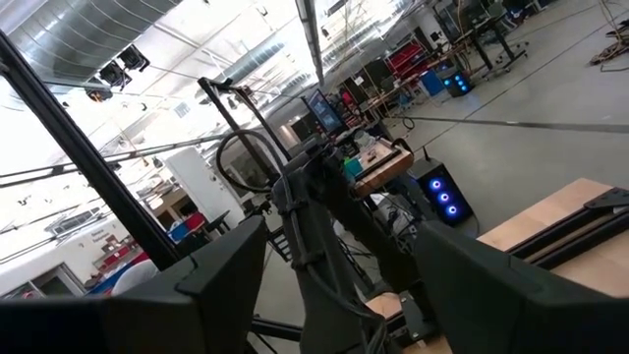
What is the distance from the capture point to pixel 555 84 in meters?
3.345

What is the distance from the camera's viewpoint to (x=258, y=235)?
9.3 centimetres

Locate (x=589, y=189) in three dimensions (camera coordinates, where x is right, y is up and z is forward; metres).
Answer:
(0.540, -0.029, 0.620)

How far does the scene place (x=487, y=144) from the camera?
318.2 cm

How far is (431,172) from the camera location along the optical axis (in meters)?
2.341

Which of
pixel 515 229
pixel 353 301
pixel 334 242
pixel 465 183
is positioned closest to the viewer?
pixel 353 301

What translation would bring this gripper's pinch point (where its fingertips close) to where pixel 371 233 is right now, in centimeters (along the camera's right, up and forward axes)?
(7.6, -6.9, 36.7)

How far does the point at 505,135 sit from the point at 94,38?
3.585 metres

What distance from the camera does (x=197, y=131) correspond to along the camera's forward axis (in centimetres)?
487.2

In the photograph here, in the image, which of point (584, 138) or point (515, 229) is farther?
point (584, 138)

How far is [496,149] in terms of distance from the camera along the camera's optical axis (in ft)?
9.703

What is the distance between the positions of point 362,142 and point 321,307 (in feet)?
8.101

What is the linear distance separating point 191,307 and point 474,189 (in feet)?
9.482

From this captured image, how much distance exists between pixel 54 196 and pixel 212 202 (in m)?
2.127

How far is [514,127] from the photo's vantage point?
3112mm

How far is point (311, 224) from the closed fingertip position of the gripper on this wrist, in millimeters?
210

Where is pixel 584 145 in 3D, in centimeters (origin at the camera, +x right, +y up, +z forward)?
(187.1, 20.1, 218.6)

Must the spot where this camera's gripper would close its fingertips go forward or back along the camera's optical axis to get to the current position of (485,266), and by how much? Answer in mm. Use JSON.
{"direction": "back", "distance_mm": 40}

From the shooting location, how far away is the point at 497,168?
8.738ft

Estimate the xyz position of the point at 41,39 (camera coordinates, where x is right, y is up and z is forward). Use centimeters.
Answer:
(-175.5, 87.1, 206.0)

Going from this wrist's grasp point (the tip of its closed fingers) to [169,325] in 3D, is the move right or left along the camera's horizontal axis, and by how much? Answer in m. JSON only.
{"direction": "left", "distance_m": 0.032}

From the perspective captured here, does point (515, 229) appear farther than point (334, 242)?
Yes

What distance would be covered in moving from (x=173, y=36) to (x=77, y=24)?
5.117 ft

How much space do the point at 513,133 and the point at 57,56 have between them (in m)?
3.809

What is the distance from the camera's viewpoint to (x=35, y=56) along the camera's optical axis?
2136 mm

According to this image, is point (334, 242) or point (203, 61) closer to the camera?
point (334, 242)

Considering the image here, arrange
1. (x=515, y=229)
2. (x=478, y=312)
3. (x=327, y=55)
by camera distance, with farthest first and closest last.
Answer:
1. (x=327, y=55)
2. (x=515, y=229)
3. (x=478, y=312)
